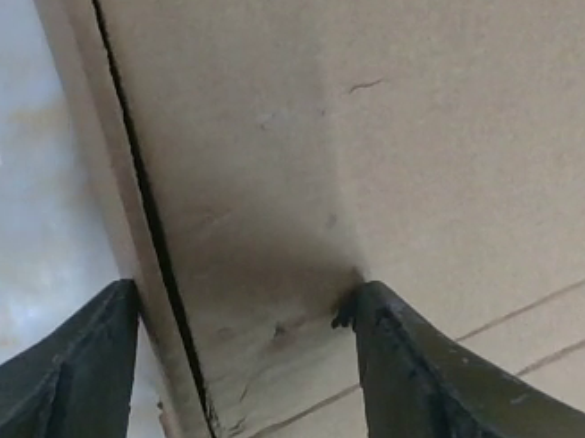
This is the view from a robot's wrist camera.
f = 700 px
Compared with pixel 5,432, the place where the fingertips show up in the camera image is higher.
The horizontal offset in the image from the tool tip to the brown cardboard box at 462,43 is 0.046 m right.
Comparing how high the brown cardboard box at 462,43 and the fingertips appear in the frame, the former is higher.
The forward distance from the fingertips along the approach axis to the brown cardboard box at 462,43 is 0.047 m.
